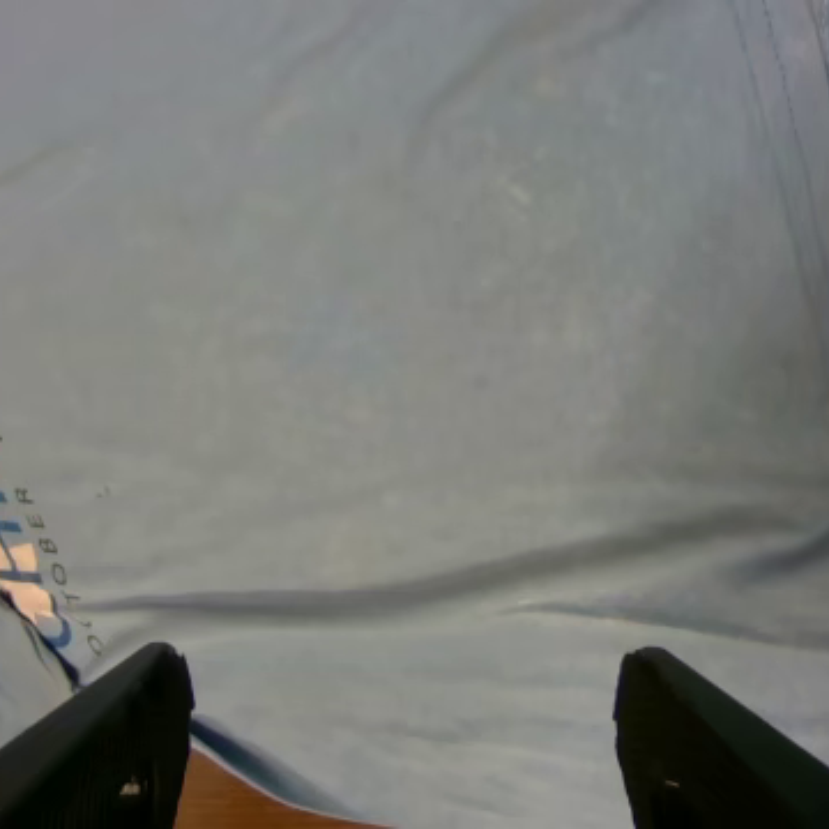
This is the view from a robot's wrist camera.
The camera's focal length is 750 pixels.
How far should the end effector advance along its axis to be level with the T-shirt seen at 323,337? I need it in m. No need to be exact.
0.20 metres more.
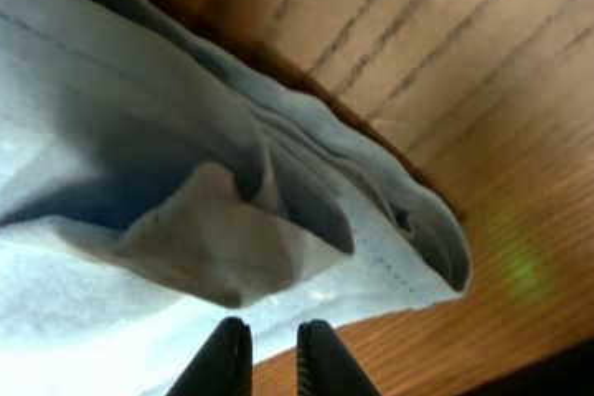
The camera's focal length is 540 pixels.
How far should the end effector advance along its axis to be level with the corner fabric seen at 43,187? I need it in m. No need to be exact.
0.03 metres more.
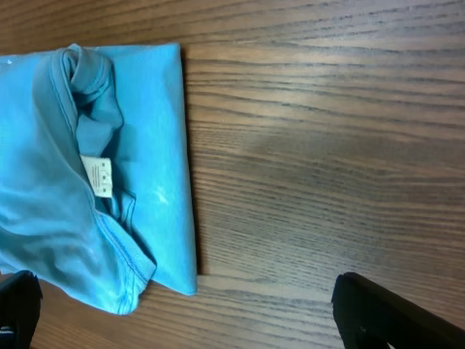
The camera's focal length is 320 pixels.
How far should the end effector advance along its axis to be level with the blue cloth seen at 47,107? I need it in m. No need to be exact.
0.13 metres more.
